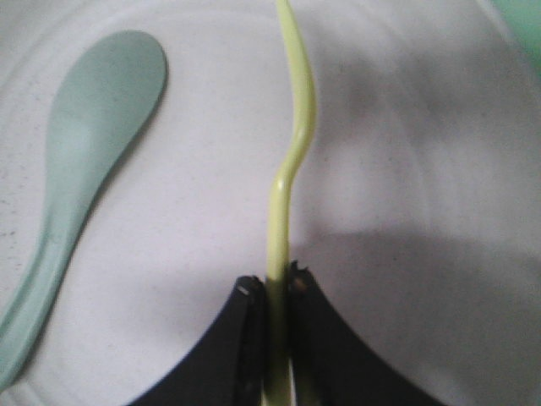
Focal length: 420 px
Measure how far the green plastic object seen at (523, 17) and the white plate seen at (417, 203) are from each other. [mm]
71

